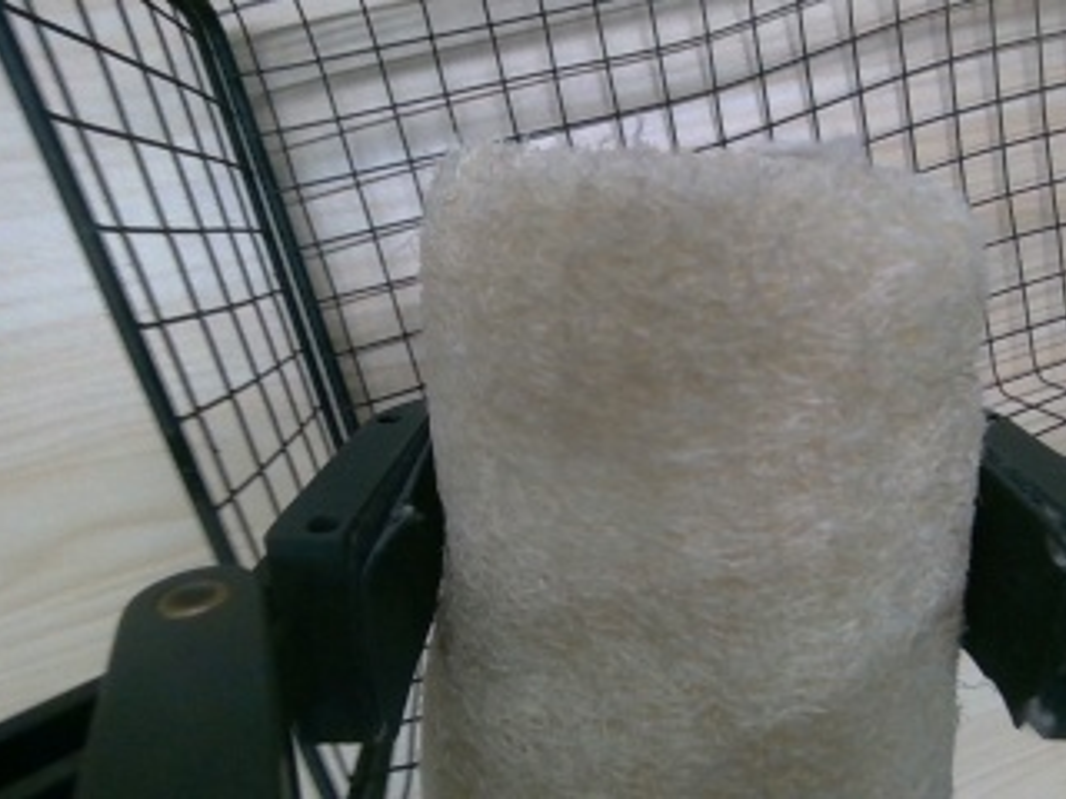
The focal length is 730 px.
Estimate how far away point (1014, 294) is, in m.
0.207
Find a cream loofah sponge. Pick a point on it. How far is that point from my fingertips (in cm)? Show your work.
Where the fingertips would meet: at (671, 447), depth ≈ 11.4 cm
Cream loofah sponge: at (704, 311), depth ≈ 6.2 cm
Ahead = object depth - fingertip depth = 6.2 - 11.4 = -5.2 cm
Right of the fingertips ≈ -0.2 cm
Down from the fingertips ≈ -1.5 cm
Straight-line distance = √(ahead² + right² + down²) = √((-5.2)² + (-0.2)² + (-1.5)²) = 5.4 cm
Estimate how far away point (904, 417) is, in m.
0.068
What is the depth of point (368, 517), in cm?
7.1
